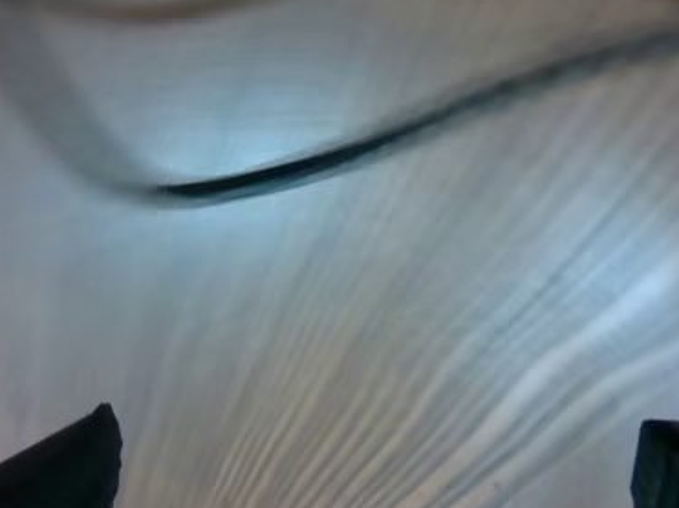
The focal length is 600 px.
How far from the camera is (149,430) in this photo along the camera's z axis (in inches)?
12.51

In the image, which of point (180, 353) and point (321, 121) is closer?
point (321, 121)

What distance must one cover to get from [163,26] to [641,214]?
0.488 ft

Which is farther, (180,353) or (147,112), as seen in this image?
(180,353)

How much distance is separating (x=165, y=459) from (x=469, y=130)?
0.26 meters

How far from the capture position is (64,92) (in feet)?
0.62

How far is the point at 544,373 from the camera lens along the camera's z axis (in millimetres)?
226

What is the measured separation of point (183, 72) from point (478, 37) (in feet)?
0.28

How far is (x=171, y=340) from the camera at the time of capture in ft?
0.86

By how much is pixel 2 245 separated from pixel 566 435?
0.24 metres

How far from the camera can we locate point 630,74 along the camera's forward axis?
5.70 inches

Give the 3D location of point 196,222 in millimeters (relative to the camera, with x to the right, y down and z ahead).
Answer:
(-49, -11, 213)

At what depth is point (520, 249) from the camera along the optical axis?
18.9cm

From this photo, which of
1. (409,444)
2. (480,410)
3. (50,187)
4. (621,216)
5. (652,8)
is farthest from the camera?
(409,444)

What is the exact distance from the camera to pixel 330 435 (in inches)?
11.24

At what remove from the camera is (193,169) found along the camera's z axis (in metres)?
0.20

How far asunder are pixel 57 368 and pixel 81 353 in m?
0.02

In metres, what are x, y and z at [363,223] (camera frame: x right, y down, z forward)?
(0.008, -0.010, 0.197)

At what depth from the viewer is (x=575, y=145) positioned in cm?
16.1

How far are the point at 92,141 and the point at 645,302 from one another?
0.627ft

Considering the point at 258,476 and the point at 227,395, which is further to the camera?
the point at 258,476

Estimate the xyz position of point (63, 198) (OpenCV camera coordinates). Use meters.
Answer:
(-0.098, -0.020, 0.219)

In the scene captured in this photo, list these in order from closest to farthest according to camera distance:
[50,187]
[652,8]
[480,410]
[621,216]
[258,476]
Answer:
[652,8], [621,216], [50,187], [480,410], [258,476]
